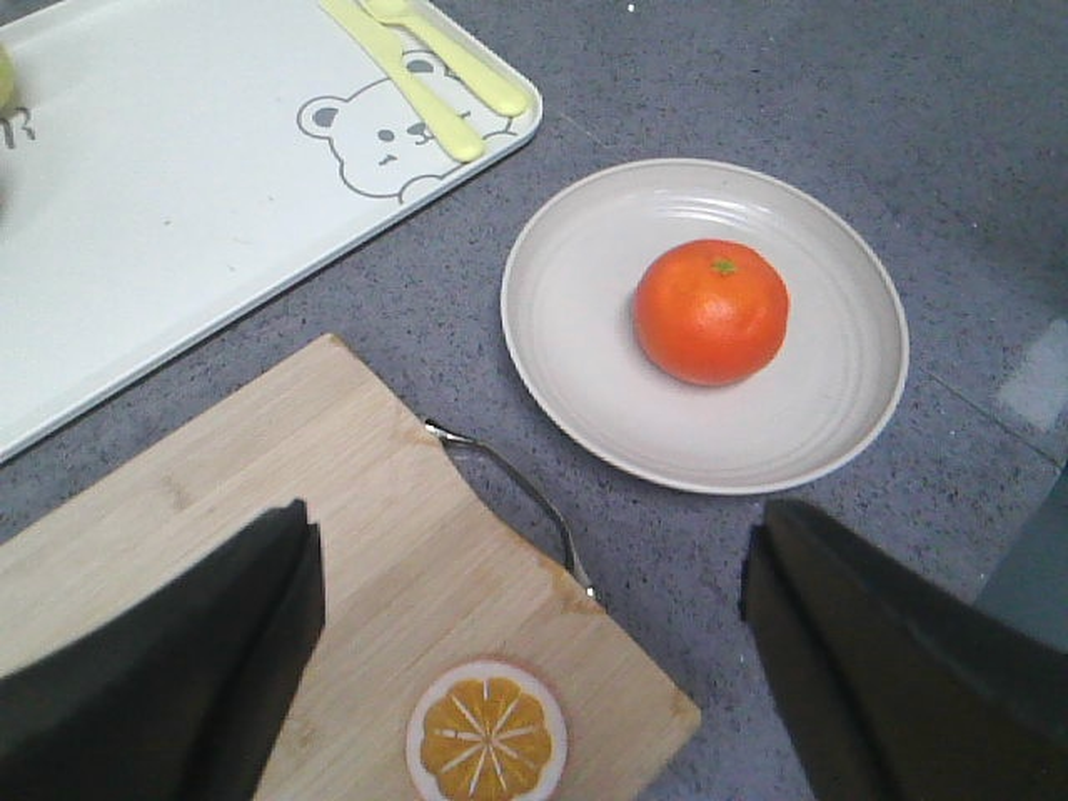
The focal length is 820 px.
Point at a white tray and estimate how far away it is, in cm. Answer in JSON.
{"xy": [176, 146], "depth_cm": 46.9}
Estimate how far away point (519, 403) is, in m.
0.401
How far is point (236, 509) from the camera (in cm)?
34.6
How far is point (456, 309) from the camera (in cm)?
42.8
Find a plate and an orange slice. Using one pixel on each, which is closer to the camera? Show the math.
Plate: at (770, 433), depth: about 39.8 cm
Orange slice: at (488, 733), depth: about 30.3 cm
Compare the depths: 30.3 < 39.8
Closer: orange slice
